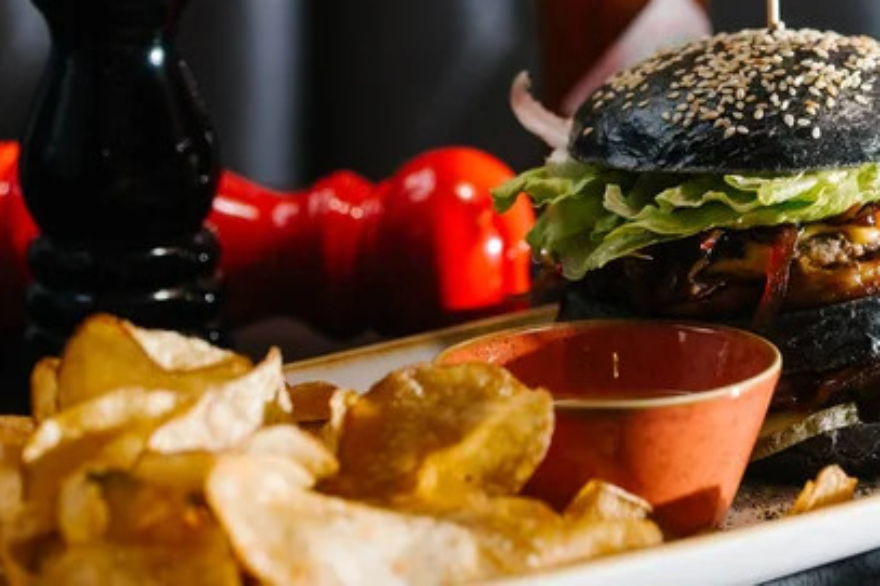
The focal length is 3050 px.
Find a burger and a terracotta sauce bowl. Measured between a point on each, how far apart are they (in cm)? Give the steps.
Burger: pixel (805, 236), depth ≈ 74.2 cm
Terracotta sauce bowl: pixel (643, 407), depth ≈ 65.1 cm
Difference in the image plane ≈ 5.3 cm
Depth difference = 74.2 - 65.1 = 9.1 cm
Distance = √(difference in the image plane² + depth difference²) = √(5.3² + 9.1²) = 10.5 cm
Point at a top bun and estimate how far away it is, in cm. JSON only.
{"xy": [777, 107], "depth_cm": 74.2}
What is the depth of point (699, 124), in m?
0.74
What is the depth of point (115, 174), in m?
0.81
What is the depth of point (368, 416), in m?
0.65
